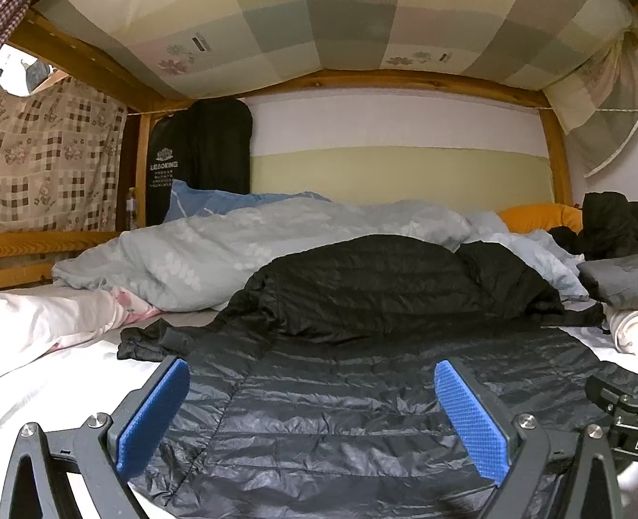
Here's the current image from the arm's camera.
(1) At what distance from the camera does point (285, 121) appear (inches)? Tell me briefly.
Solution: The range from the camera to point (285, 121) is 44.9 inches.
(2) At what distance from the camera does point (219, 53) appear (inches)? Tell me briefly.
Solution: The range from the camera to point (219, 53) is 28.9 inches.
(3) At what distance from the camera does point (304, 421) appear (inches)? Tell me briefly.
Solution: The range from the camera to point (304, 421) is 8.3 inches.
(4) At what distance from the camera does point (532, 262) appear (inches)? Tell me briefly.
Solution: The range from the camera to point (532, 262) is 23.4 inches.
